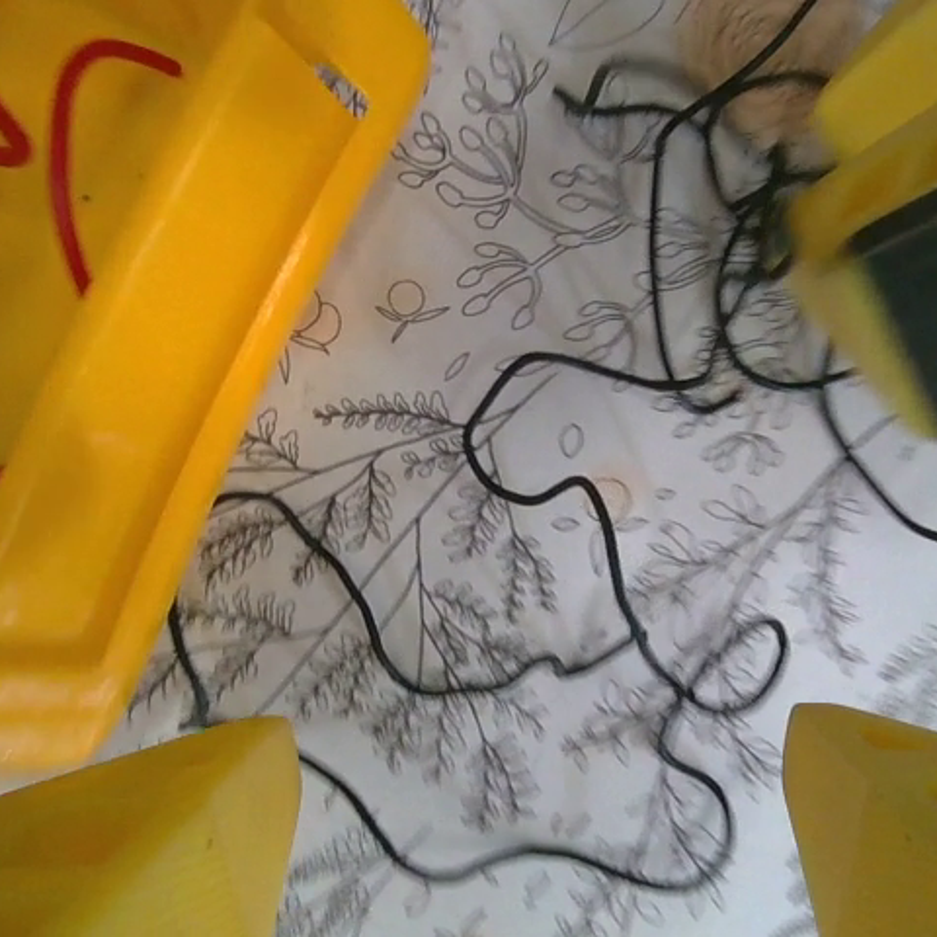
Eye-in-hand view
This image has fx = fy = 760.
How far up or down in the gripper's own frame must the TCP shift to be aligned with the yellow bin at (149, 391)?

Up by 3.7 centimeters

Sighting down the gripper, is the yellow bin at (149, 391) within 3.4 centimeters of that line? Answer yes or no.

No

